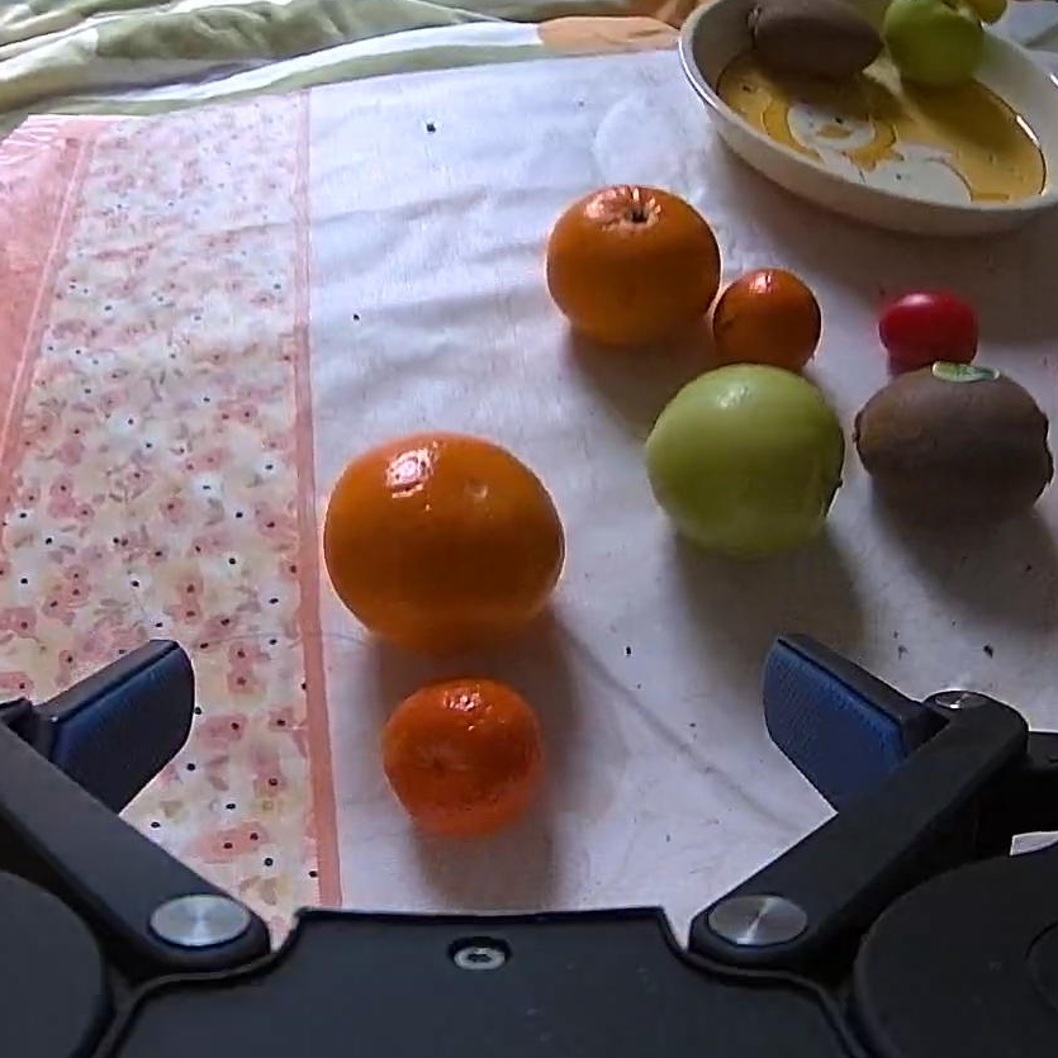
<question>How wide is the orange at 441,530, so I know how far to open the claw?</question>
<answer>Approximately 6.0 cm</answer>
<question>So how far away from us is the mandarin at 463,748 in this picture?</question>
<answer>Approximately 20.9 cm</answer>
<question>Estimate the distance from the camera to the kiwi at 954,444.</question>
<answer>Approximately 25.0 cm</answer>
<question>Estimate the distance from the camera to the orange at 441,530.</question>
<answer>Approximately 22.5 cm</answer>
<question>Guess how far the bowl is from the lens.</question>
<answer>Approximately 42.1 cm</answer>
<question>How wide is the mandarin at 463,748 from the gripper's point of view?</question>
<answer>Approximately 3.7 cm</answer>
